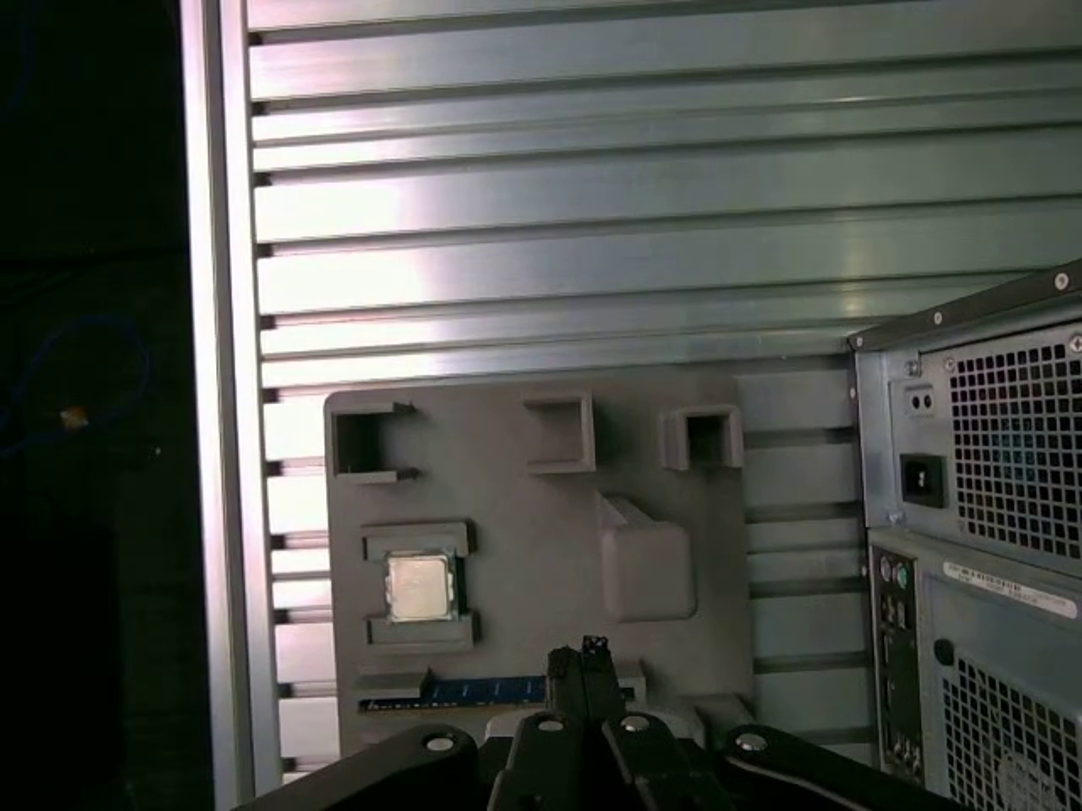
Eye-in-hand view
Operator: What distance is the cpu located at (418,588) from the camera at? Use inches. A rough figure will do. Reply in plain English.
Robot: The cpu located at (418,588) has a depth from the camera of 13 in.
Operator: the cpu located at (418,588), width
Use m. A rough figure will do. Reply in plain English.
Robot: The estimated width of the cpu located at (418,588) is 0.03 m.
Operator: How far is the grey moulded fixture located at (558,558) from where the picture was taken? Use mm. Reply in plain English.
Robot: The grey moulded fixture located at (558,558) sits 351 mm from the camera.
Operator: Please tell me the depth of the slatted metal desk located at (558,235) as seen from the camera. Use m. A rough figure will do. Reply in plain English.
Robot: From where the picture was taken, the slatted metal desk located at (558,235) is about 0.36 m away.
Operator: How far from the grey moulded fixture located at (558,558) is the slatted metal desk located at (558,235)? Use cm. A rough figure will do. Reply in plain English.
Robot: The distance from the slatted metal desk located at (558,235) to the grey moulded fixture located at (558,558) is 17 cm.
